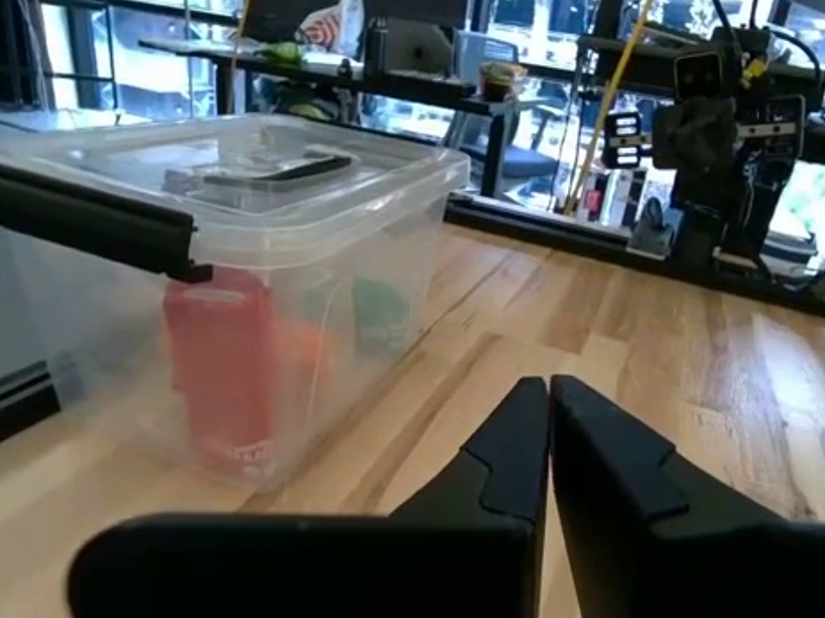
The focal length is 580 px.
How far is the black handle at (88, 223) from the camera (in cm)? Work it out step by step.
Real size ~ 2.6 cm
Endpoints: (81, 250), (98, 191)
Size in the image = sqrt((98 - 81)**2 + (250 - 191)**2) = 61 px
Depth = focal length * real size / size in the image = 580 * 2.6 / 61 = 24.7 cm
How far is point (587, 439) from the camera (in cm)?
7.6
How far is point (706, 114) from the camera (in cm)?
54.5
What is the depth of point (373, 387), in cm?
42.5
